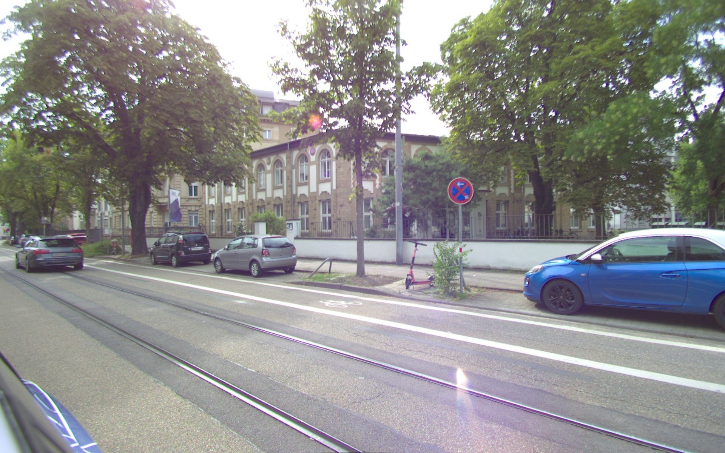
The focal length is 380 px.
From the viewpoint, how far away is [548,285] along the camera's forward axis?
22.8 ft

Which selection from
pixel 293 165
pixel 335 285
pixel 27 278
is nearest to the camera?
pixel 335 285

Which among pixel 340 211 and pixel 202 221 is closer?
pixel 340 211

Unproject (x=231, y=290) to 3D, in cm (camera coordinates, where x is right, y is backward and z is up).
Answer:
(-334, -1006, -168)

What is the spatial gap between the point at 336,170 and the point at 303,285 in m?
15.5

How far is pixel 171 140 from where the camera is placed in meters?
19.3

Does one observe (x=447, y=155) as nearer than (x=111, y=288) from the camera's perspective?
No

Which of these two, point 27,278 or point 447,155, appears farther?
point 447,155

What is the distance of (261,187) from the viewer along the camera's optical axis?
3240 centimetres

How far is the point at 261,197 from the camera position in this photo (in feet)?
105

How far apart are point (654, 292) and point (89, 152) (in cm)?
3181

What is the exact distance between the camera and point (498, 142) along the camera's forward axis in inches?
825

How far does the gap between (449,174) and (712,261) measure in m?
14.6

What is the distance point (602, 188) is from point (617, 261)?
41.8 ft

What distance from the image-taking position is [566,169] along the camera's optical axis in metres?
19.3

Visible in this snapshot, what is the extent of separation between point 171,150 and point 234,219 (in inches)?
638

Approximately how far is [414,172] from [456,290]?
1318cm

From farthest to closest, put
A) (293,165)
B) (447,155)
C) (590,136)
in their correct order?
(293,165), (447,155), (590,136)

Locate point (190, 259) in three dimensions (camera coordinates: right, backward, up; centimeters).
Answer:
(-766, -1727, -150)

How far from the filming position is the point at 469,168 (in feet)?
67.6

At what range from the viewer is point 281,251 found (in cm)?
1322

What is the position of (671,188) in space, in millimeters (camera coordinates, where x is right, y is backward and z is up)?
(13154, -15748, 1484)

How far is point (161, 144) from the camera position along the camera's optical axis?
68.3ft
